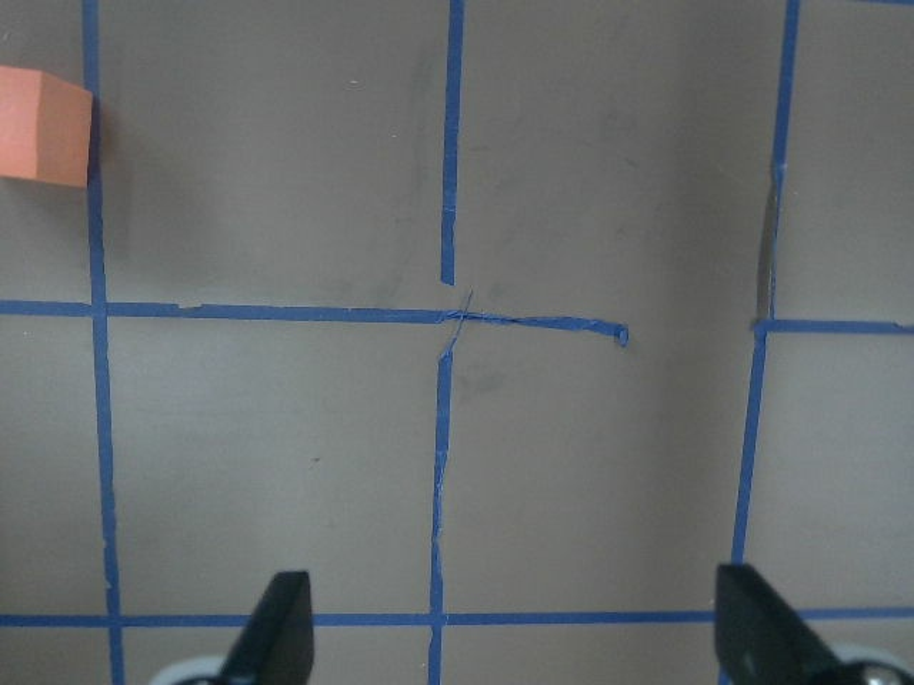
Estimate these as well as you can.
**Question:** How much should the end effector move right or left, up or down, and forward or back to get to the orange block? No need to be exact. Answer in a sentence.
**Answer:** Your fingertips get to the orange block if you move the hand 26 centimeters left, 17 centimeters up and 25 centimeters forward.

